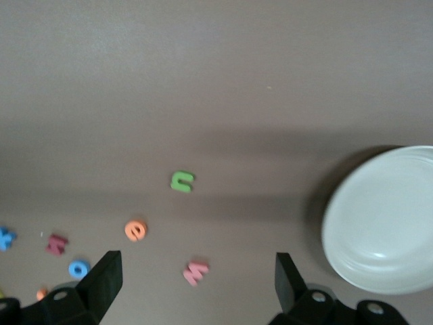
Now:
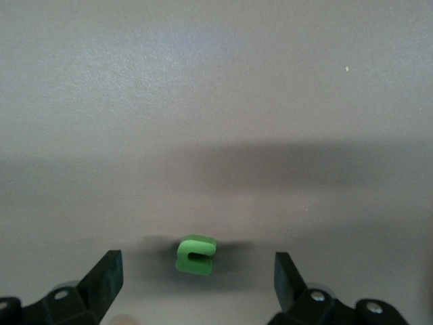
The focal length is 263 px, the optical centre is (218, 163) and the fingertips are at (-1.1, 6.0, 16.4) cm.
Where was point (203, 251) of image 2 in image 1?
[186, 179]
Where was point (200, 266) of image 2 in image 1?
[184, 187]
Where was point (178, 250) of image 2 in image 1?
[173, 177]
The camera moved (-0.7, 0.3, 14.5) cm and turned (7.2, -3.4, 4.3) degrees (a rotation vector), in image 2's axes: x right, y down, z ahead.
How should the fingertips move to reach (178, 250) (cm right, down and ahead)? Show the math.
Same point in image 1: (173, 177)
Lens distortion: small
With the camera's turn undone = (173, 177) rotated by (-7.2, 3.4, -4.3) degrees = (191, 213)
Disparity in y = 213 − 250 = -37 px
Pixels from centre = 213 − 163 = 50 px
Depth = (focal length × move down − pixels from centre × move ahead) / disparity = (263 × 0.3 − 50 × 14.5) / (-37) = (78.9 − 725) / (-37) = -646.1 / (-37) = 17.5 cm
Right of the camera = (x − centre x) × depth / focal length = (178 − 218) × 17.5 / 263 = -2.7 cm
Down from the camera = (y − centre y) × depth / focal length = (250 − 163) × 17.5 / 263 = 5.8 cm
Offset = (right, down, depth) − fingertips = (-2.7, 5.8, 17.5) − (-1.1, 6.0, 16.4) = (-1.6, -0.2, 1.1) cm
Between the fingers? maybe
